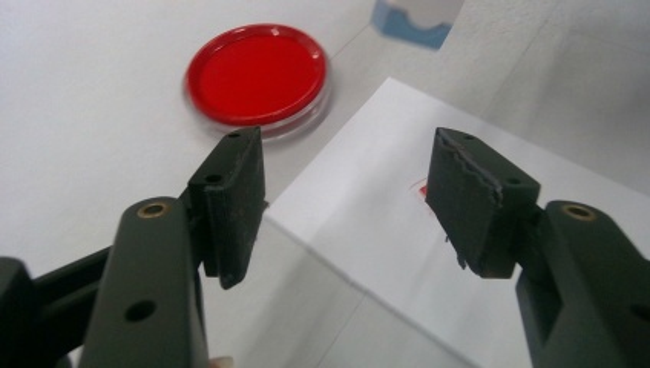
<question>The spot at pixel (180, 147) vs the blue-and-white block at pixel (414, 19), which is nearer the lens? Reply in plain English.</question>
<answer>Measured from the camera, the closer of the spot at pixel (180, 147) and the blue-and-white block at pixel (414, 19) is the blue-and-white block at pixel (414, 19).</answer>
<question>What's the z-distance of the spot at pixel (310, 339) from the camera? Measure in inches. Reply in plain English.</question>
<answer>The distance between the camera and the spot at pixel (310, 339) comes out to 4.9 inches.</answer>
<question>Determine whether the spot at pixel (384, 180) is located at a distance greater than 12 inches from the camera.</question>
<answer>no</answer>
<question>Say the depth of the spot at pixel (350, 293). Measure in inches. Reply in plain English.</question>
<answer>In camera coordinates, the spot at pixel (350, 293) has a depth of 5.2 inches.</answer>
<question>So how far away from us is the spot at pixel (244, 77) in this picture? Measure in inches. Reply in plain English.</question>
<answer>From the lens, the spot at pixel (244, 77) is about 7.0 inches away.</answer>
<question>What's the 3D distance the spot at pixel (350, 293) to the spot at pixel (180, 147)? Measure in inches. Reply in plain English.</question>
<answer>Measured in 3D, the distance from the spot at pixel (350, 293) to the spot at pixel (180, 147) is 4.4 inches.</answer>
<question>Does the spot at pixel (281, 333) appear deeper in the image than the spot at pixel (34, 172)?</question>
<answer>no</answer>
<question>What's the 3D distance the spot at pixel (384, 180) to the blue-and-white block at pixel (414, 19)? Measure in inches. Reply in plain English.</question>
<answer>The distance separating the spot at pixel (384, 180) and the blue-and-white block at pixel (414, 19) is roughly 2.8 inches.</answer>
